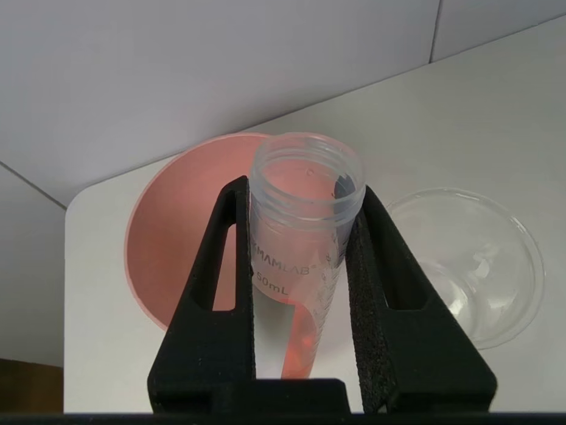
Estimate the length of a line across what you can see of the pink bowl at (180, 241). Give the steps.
Physical size ≈ 12.7 cm
Opposite edges: (135, 297), (219, 136)
Size in pixels = √((219 − 135)² + (297 − 136)²) = 182 px
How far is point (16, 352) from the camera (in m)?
0.75
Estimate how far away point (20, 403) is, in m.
1.11
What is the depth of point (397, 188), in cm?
33.3
